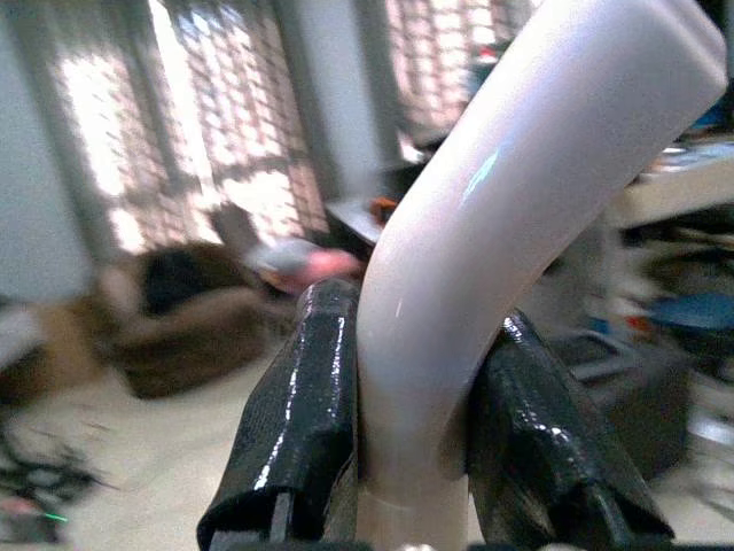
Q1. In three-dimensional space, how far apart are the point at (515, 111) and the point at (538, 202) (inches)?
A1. Straight line: 0.5 inches.

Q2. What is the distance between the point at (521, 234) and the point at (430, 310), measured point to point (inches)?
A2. That's roughly 0.6 inches.

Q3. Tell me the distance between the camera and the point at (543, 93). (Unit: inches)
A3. It's roughly 2.3 inches from the lens.

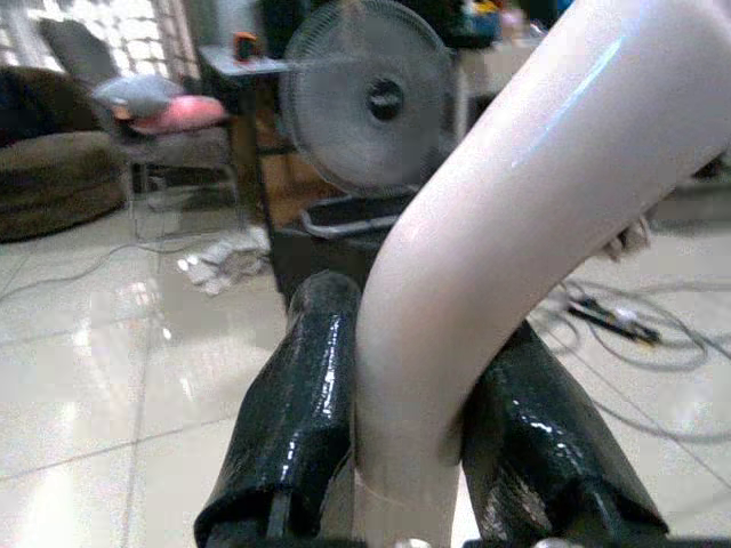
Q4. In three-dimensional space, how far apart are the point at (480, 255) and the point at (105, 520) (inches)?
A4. Straight line: 41.2 inches.

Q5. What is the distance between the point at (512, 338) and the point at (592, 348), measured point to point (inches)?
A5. That's roughly 46.5 inches.

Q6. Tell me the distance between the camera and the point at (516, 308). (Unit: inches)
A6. It's roughly 2.4 inches from the lens.

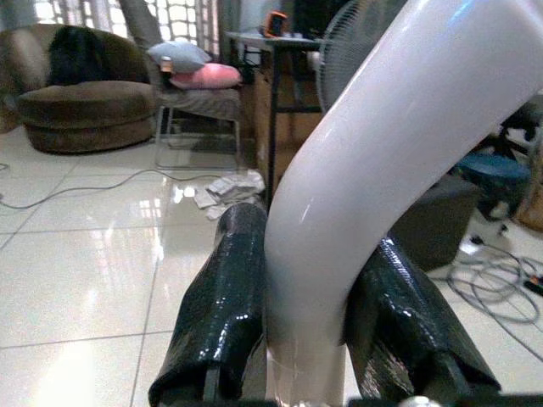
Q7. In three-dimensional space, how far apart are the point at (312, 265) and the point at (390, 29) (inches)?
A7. Straight line: 1.8 inches.

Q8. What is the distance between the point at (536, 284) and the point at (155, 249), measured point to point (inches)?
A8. That's roughly 46.4 inches.

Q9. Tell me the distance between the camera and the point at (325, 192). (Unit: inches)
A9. It's roughly 2.4 inches from the lens.

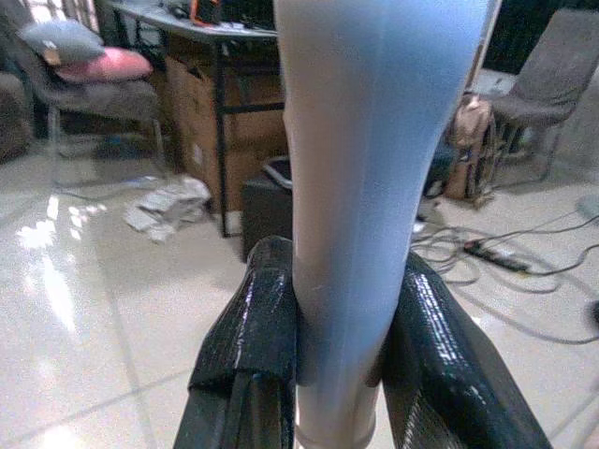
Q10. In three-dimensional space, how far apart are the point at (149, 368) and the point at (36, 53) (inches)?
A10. Straight line: 43.8 inches.

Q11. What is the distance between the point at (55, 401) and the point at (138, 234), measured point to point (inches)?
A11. That's roughly 23.4 inches.

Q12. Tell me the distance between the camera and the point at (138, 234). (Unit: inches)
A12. It's roughly 50.3 inches from the lens.

